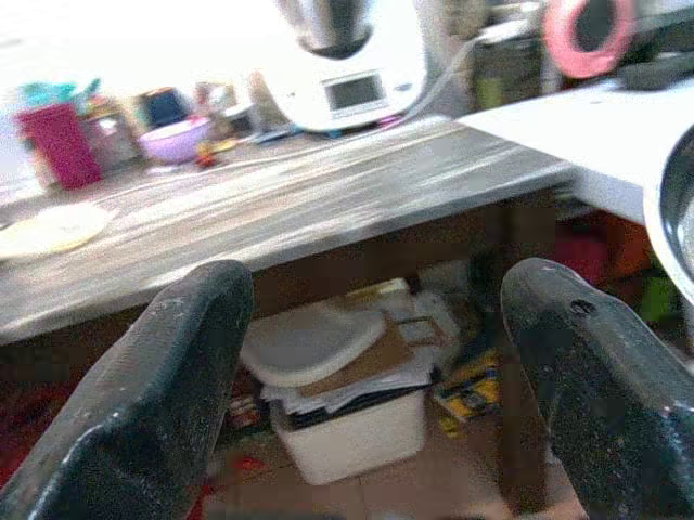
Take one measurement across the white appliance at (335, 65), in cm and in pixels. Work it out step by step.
True span ≈ 28.6 cm
Edge pixels: (264, 65), (425, 65)
Span in the image = 425 - 264 = 161 px
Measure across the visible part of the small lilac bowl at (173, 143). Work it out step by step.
True span ≈ 11.7 cm
Edge pixels: (147, 152), (206, 134)
Span in the image = sqrt((206 - 147)^2 + (152 - 134)^2) = 62 px
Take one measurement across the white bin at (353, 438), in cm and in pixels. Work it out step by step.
True span ≈ 29.8 cm
Edge pixels: (286, 446), (425, 431)
Span in the image = sqrt((425 - 286)^2 + (446 - 431)^2) = 140 px
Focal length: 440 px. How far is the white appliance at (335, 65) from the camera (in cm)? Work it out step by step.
Distance from the camera = focal length * true span / span in the image = 440 * 28.6 / 161 = 78.2 cm
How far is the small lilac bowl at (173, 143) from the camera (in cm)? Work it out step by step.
Distance from the camera = focal length * true span / span in the image = 440 * 11.7 / 62 = 83.0 cm
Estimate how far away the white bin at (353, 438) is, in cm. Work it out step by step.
Distance from the camera = focal length * true span / span in the image = 440 * 29.8 / 140 = 93.7 cm
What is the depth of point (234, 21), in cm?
89.0
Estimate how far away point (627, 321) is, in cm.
6.9
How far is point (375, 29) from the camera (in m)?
0.799
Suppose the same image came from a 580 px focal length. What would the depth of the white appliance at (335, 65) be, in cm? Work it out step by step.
Distance from the camera = focal length * true span / span in the image = 580 * 28.6 / 161 = 103.0 cm
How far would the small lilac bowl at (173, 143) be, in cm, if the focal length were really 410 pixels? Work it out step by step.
Distance from the camera = focal length * true span / span in the image = 410 * 11.7 / 62 = 77.4 cm
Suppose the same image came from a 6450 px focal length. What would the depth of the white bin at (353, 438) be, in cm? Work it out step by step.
Distance from the camera = focal length * true span / span in the image = 6450 * 29.8 / 140 = 1372.9 cm
